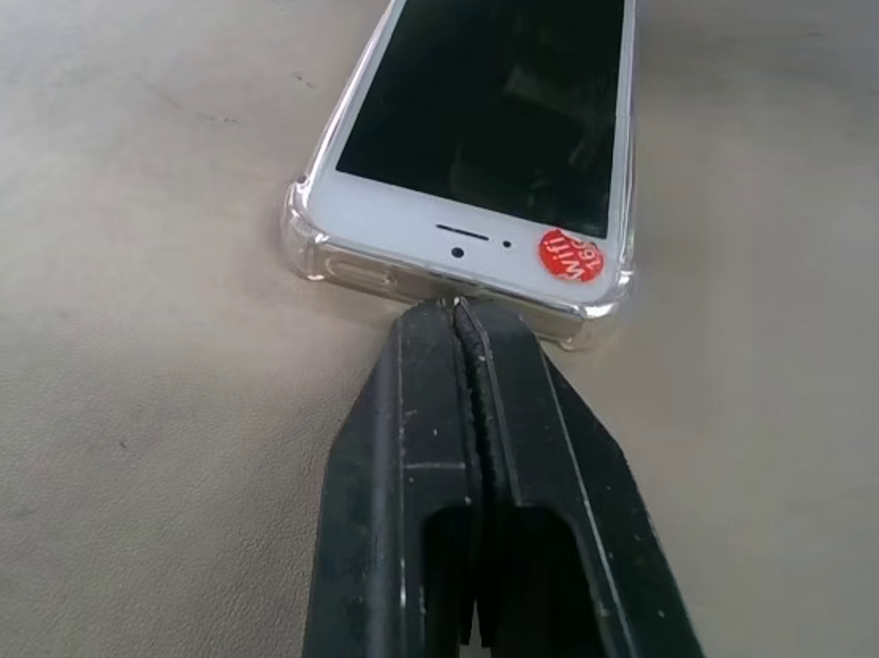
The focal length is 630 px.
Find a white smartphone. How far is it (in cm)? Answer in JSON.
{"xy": [483, 103], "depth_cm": 12.6}
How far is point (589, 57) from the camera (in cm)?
13.7
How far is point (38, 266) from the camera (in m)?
0.10
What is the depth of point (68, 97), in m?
0.13
